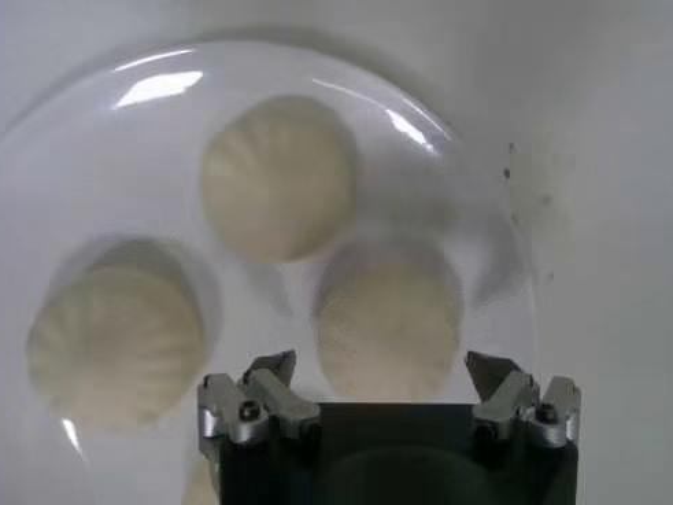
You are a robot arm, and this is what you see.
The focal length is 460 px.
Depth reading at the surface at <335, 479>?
roughly 12.7 centimetres
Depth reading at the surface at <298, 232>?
roughly 26.0 centimetres
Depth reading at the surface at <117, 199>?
roughly 24.8 centimetres
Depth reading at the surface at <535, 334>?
roughly 27.2 centimetres
